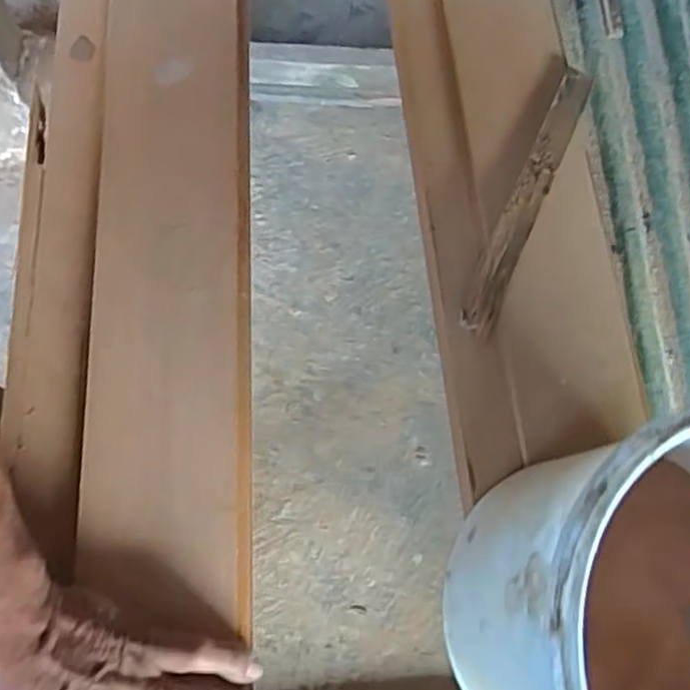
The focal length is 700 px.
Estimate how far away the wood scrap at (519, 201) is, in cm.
49.9
